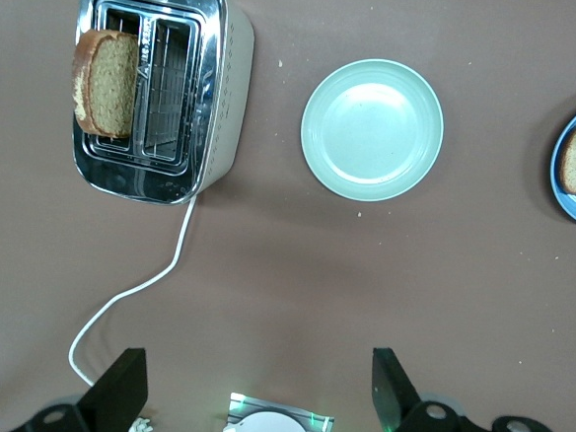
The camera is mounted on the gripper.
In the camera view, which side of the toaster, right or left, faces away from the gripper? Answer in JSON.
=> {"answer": "left"}
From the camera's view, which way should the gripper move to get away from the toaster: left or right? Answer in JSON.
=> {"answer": "right"}
